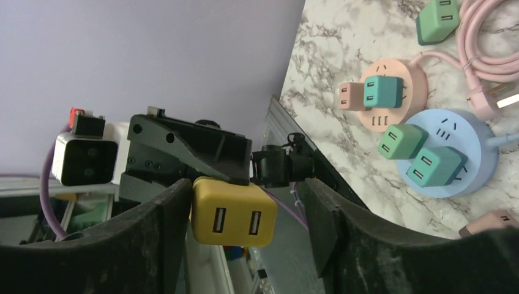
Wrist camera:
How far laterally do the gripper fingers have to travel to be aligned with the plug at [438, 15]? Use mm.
211 millimeters to the right
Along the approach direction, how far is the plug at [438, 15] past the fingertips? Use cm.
approximately 22.3 centimeters
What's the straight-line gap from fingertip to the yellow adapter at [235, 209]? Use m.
approximately 0.025 meters
